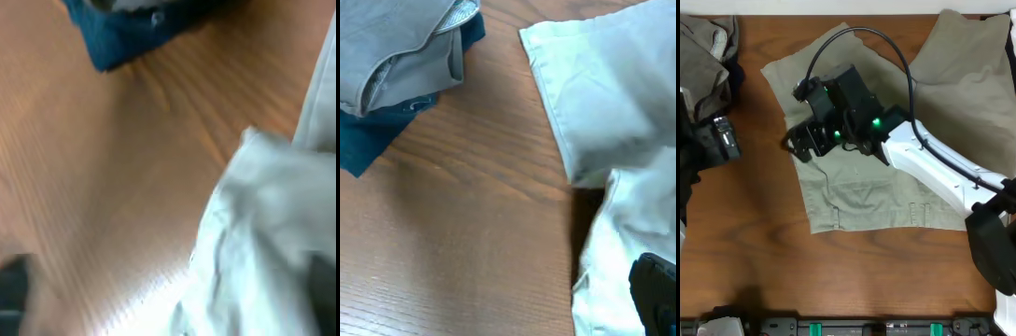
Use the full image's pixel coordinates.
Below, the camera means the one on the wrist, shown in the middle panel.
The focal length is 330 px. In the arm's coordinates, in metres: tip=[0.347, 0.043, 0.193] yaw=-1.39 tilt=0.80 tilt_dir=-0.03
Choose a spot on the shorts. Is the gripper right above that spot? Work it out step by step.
Shorts: pixel (625, 87)
Where the gripper would land: (427, 265)
Offset right in the picture ≈ 0.220 m
Offset up in the picture ≈ 0.202 m
Picture right, in the arm's axes = (cos(yaw), sin(yaw)) = (cos(-1.39), sin(-1.39)) = (0.180, -0.984)
Picture up, in the arm's axes = (-sin(yaw), cos(yaw)) = (0.984, 0.180)
Move = offset right × picture right + offset up × picture up = 0.220 × (0.180, -0.984) + 0.202 × (0.984, 0.180) = (0.238, -0.180) m
Target = tip + move = (0.347, 0.043) + (0.238, -0.180) = (0.585, -0.137) m
Length of the move = √(0.238² + (-0.180)²) = 0.298 m
Lined up (within 0.02 m)? 0.298 ≥ 0.02, so no
